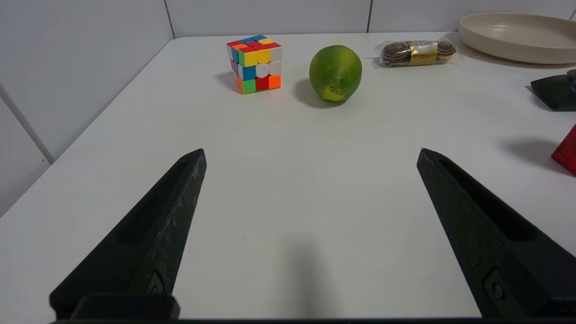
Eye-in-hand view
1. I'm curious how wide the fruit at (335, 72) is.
approximately 63 millimetres
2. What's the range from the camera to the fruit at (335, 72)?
approximately 332 millimetres
